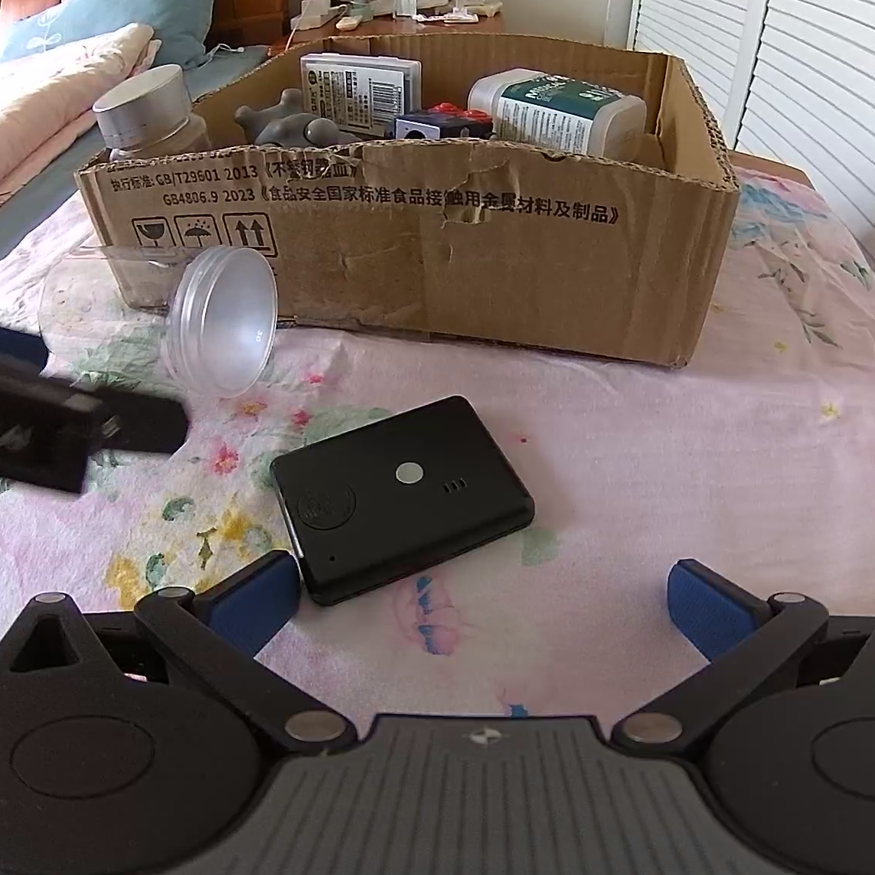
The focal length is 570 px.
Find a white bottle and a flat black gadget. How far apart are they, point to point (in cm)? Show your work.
White bottle: at (553, 110), depth ≈ 25.8 cm
Flat black gadget: at (400, 497), depth ≈ 16.0 cm
Offset in the image plane ≈ 19.1 cm
Depth offset = 25.8 − 16.0 = 9.8 cm
Total distance = √(offset in the image plane² + depth offset²) = √(19.1² + 9.8²) = 21.5 cm
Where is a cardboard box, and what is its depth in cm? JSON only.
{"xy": [427, 249], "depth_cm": 18.1}
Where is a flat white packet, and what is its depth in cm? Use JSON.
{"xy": [361, 81], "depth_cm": 28.7}
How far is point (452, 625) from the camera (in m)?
0.144
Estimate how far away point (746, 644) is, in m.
0.072
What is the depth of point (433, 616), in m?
0.146
